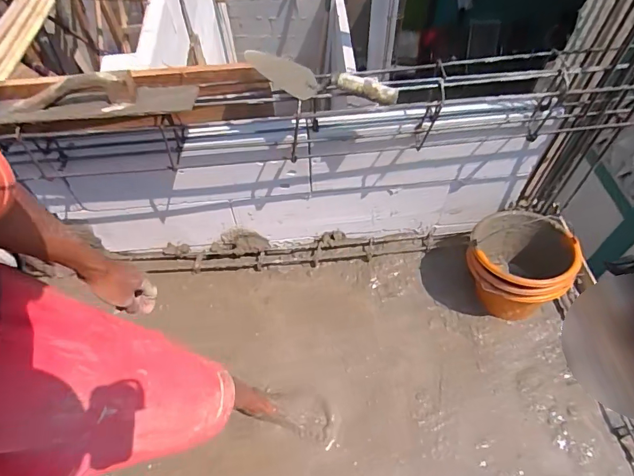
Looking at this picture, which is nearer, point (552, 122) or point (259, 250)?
point (552, 122)

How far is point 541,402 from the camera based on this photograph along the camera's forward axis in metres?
1.029

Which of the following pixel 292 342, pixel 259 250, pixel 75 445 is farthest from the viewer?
pixel 259 250

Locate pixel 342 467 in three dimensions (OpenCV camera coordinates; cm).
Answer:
(5.8, 51.8, 94.6)

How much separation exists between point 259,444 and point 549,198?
1086 millimetres

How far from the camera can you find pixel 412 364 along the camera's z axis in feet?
3.541

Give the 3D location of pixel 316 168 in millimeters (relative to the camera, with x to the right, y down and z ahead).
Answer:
(-2, -173, 1040)

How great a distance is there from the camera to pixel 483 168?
109.9 centimetres

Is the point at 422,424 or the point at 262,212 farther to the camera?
the point at 262,212

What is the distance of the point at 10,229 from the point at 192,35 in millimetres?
2514

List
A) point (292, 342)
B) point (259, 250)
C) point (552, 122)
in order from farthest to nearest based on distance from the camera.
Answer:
point (259, 250), point (292, 342), point (552, 122)

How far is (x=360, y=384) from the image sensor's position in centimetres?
105.7

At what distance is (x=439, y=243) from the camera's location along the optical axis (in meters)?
1.277

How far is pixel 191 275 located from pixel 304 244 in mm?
353

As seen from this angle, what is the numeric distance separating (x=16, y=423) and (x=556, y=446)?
1054 mm

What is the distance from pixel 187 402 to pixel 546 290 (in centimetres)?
81.6

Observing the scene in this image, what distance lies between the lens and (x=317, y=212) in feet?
3.900

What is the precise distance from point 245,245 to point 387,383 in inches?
21.80

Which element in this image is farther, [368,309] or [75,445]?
[368,309]

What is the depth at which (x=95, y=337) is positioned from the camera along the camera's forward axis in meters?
0.505

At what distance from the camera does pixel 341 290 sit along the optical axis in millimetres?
1232

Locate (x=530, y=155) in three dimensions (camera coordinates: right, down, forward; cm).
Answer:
(54.8, -21.1, 108.8)

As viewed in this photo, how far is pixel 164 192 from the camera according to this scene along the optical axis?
3.413 feet
